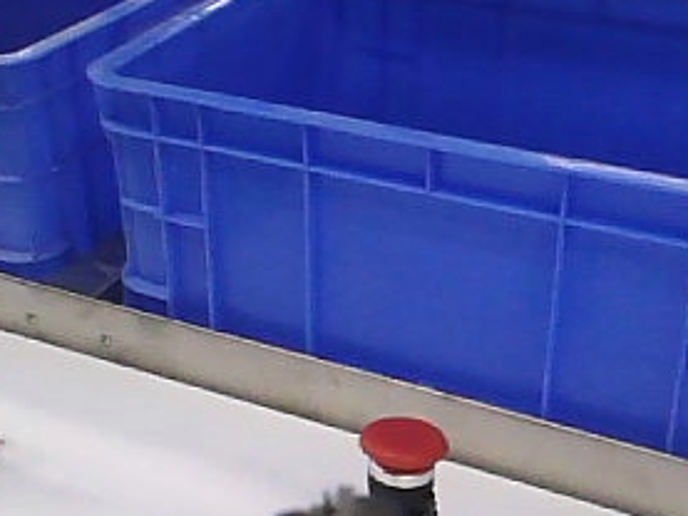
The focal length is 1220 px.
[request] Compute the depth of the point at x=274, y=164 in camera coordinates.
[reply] 0.643 m
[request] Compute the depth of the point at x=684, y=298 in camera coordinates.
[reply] 0.578 m
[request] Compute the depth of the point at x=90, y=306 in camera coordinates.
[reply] 0.742 m
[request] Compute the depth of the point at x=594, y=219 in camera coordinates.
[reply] 0.578 m
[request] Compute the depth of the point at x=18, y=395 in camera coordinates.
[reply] 0.697 m
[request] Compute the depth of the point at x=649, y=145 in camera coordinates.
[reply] 0.864 m
